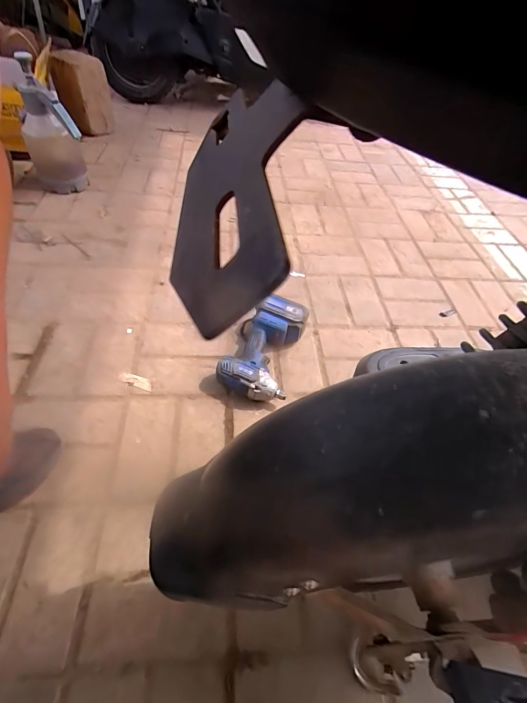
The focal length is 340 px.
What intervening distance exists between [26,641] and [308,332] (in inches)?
27.24

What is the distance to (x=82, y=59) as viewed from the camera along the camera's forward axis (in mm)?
1224

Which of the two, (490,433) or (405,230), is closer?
(490,433)

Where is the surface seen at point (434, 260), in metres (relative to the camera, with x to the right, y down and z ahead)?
(0.529, -0.281, 1.056)

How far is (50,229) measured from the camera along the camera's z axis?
0.96m

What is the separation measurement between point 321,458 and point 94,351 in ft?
2.16

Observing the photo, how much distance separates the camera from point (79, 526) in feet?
1.77

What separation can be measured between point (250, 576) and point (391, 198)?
1.32 metres

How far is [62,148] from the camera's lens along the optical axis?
104.2 cm

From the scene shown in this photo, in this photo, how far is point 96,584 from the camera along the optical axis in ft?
1.57

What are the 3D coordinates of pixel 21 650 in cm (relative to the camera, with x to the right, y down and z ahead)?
(-30.4, 37.5, 42.9)

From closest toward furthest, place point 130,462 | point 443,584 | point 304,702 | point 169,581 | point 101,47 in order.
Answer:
point 169,581
point 443,584
point 304,702
point 130,462
point 101,47

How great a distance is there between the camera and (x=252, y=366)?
674 millimetres

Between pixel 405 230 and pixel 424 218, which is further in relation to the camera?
pixel 424 218

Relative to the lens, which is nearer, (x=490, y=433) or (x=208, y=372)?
(x=490, y=433)

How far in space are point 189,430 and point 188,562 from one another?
0.41 metres

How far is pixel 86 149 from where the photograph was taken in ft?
4.33

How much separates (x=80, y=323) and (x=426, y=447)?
2.552 feet

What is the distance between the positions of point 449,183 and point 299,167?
2.027 feet

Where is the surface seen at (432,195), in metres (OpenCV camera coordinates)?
(0.642, -0.593, 1.295)

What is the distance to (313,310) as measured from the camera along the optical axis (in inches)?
33.57

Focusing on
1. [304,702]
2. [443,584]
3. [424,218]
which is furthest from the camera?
[424,218]

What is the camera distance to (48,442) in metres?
0.58
